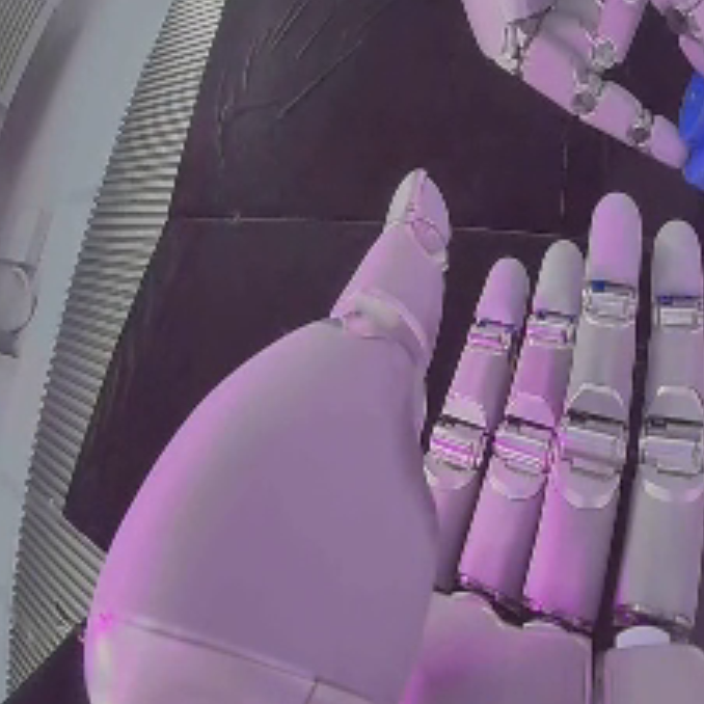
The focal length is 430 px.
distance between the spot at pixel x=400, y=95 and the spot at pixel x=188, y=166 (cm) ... 60.1
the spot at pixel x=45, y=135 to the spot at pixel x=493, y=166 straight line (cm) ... 179.4
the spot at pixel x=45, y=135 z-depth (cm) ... 143.4
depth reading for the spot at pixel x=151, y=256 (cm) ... 106.4
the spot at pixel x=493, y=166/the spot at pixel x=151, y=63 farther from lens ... spot at pixel x=151, y=63
